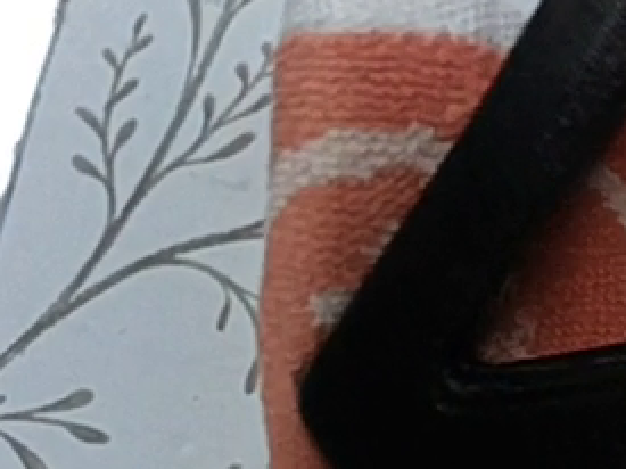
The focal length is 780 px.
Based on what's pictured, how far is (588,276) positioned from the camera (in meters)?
0.083

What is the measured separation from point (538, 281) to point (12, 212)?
2.44 inches

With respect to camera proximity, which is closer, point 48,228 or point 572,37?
point 572,37

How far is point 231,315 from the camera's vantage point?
9.3cm

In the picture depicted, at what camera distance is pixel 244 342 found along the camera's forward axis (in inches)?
3.68

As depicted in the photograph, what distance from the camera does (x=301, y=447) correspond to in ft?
0.255

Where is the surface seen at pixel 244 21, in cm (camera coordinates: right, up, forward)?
(-0.9, 2.7, 9.4)

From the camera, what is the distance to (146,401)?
9.1cm

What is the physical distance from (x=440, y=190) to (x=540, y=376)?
19mm

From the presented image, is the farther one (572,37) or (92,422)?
(92,422)

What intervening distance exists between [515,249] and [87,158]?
0.053 m

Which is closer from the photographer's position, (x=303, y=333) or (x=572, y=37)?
(x=572, y=37)

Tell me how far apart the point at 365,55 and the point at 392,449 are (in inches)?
1.53

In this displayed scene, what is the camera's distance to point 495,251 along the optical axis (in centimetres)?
6.4

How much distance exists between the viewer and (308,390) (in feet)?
0.246

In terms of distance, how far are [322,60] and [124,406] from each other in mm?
47

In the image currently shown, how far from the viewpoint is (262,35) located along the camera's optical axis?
3.73 inches

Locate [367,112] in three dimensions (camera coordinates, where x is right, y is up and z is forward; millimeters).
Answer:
(5, 12, 76)

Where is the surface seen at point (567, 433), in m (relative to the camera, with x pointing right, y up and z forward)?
(0.022, -0.017, 0.062)

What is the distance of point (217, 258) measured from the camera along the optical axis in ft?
0.306
